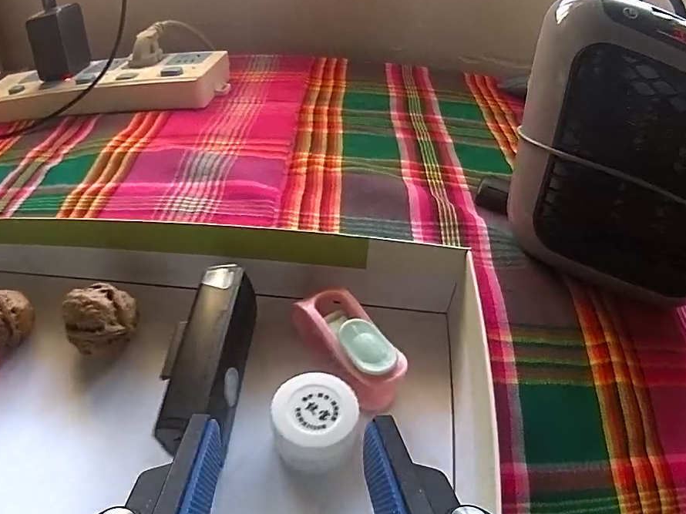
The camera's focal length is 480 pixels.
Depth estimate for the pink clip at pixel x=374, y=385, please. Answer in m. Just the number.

0.143

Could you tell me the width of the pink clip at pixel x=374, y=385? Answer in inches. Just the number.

0.7

